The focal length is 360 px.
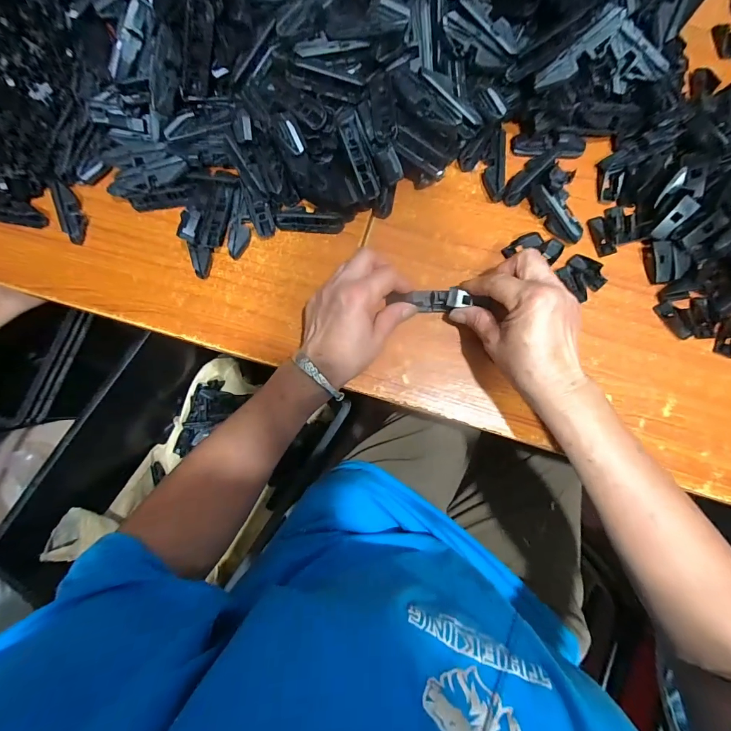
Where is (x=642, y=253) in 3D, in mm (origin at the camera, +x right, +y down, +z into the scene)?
(287, -116, 375)

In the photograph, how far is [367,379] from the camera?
0.366 meters

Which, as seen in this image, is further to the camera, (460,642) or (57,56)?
(57,56)

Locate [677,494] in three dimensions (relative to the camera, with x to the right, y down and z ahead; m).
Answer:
(0.230, 0.095, 0.267)

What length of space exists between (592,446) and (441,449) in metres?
0.224

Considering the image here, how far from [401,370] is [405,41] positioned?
0.307 m

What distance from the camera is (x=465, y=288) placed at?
13.81 inches

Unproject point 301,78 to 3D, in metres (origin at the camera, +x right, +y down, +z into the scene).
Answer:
(-0.058, -0.263, 0.332)

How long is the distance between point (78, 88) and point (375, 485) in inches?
22.42

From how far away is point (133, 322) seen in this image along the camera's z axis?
1.286 ft

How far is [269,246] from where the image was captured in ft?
1.288

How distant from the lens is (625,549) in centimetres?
26.7

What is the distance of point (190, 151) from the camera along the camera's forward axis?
0.372m

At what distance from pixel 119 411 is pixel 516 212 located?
867mm

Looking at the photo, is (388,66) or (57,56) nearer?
(388,66)

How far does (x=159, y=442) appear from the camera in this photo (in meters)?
0.910

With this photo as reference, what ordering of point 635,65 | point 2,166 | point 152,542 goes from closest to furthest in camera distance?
1. point 152,542
2. point 635,65
3. point 2,166

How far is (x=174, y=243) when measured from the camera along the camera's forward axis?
1.319 feet

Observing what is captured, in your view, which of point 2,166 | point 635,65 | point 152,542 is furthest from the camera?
point 2,166

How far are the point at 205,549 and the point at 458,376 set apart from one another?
0.267 meters

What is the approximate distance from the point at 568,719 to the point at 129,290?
50.6 centimetres

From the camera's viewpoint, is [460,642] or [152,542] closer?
[460,642]

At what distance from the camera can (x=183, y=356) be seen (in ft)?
3.033
